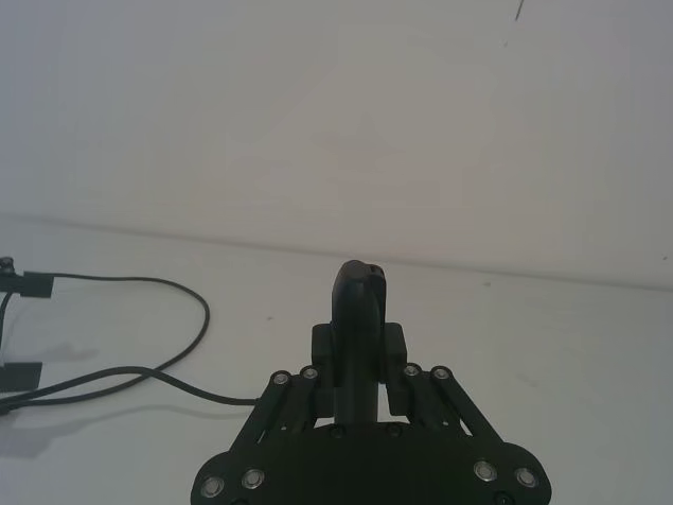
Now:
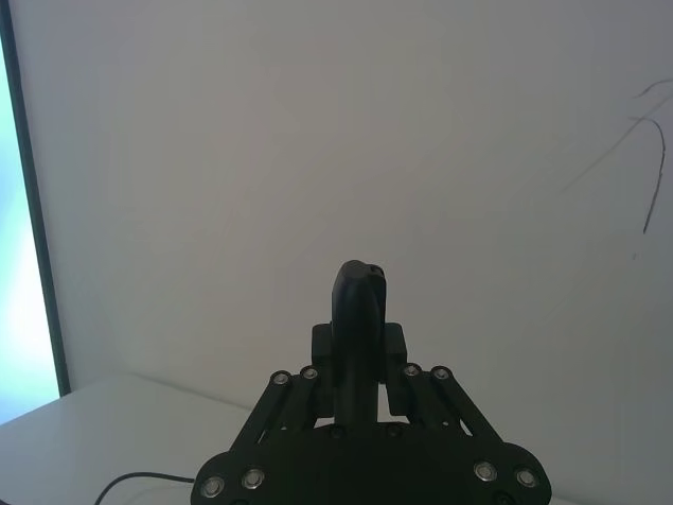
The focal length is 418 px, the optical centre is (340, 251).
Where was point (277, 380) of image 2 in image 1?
on the gripper
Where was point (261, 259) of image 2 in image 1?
[151, 61]
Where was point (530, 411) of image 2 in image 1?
[418, 196]
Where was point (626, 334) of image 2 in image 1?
[498, 116]
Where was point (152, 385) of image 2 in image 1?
[35, 221]
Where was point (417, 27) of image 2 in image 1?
out of view
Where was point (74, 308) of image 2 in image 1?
out of view
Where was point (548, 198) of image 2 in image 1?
out of view
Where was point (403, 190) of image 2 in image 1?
out of view
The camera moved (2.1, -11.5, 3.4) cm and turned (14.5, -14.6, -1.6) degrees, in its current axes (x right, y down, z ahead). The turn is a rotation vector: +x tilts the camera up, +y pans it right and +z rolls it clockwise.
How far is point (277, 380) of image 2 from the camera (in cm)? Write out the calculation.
Match in image 1: it moves with the camera, so can't triangulate
Depth by eye ≈ 14.8 cm
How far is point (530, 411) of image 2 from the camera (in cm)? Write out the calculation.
Match in image 1: (418, 196)
Lens distortion: small
Without the rotation = (418, 196) rotated by (-14.5, 14.6, 1.6) degrees = (537, 307)
Disparity in y = 307 − 411 = -104 px
Pixels from centre = 307 − 251 = 56 px
Depth = (focal length × move down − pixels from centre × move ahead) ÷ disparity = (418 × (-11.5) − 56 × 3.4) ÷ (-104) = (-4807 − 190.4) ÷ (-104) = -4997.4 ÷ (-104) = 48.1 cm
